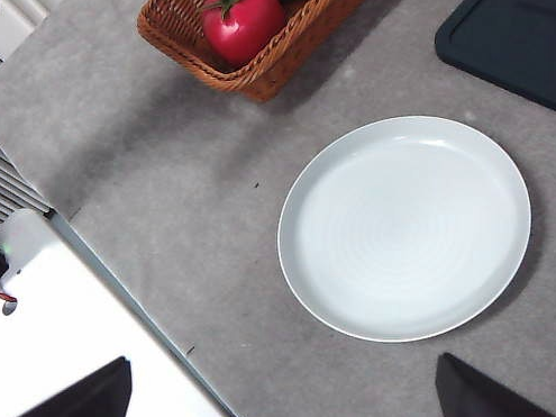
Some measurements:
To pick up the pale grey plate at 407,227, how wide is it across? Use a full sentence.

Edge to edge, the pale grey plate at 407,227 spans 0.185 metres.

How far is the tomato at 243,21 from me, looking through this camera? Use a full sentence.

The depth at the tomato at 243,21 is 0.452 metres.

